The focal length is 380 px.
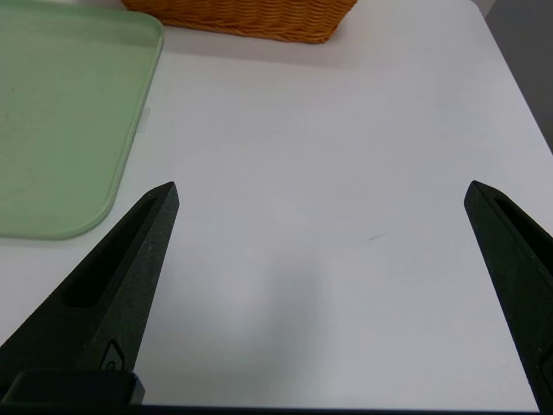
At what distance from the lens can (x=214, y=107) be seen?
1.138 feet

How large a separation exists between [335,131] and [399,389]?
0.720 feet

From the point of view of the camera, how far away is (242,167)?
12.29 inches

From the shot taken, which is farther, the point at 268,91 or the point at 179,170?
the point at 268,91

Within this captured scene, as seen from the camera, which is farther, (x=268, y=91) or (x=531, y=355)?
(x=268, y=91)

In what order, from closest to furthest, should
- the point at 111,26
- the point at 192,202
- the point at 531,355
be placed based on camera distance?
1. the point at 531,355
2. the point at 192,202
3. the point at 111,26

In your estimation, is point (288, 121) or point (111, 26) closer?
point (288, 121)

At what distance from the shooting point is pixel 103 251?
87mm

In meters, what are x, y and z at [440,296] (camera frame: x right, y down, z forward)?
(0.119, 0.065, 0.267)

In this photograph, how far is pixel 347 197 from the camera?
0.307 metres

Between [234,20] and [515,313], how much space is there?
1.291ft

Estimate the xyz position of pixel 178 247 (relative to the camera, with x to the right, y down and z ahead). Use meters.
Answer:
(-0.069, 0.028, 0.267)

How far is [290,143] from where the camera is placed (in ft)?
1.090

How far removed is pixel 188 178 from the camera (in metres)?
0.301

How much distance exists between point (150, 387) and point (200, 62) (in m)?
0.299

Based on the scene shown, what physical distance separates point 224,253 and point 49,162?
0.156 metres

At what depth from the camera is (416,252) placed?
0.285 m

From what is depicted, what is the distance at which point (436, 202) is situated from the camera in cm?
31.3

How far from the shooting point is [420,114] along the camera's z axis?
1.221 feet

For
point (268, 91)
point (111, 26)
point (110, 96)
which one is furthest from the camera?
point (111, 26)

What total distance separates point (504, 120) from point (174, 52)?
34.9 centimetres

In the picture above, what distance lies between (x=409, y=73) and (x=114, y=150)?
1.024ft

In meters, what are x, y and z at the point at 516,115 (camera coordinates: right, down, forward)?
(0.257, -0.098, 0.388)
